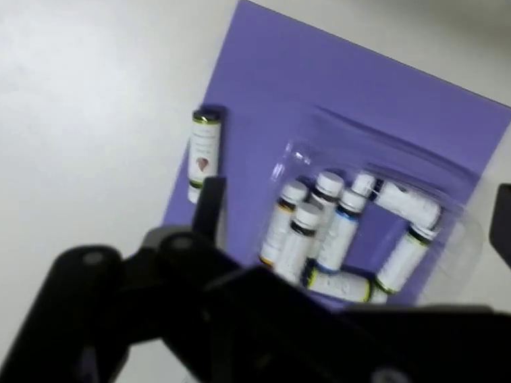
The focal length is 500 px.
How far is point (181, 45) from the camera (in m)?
0.41
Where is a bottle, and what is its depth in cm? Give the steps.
Pixel: (352, 201)
Edge pixels: (323, 271), (357, 194)
Span in pixels = √((357 - 323)² + (271 - 194)²) = 84 px
Real span ≈ 7.9 cm
Distance from the camera = focal length × real span / span in pixels = 500 × 7.9 / 84 = 47.0 cm
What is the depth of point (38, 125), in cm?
42.2
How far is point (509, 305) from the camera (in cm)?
50.7
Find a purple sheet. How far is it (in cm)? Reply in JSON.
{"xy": [289, 69], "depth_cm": 41.7}
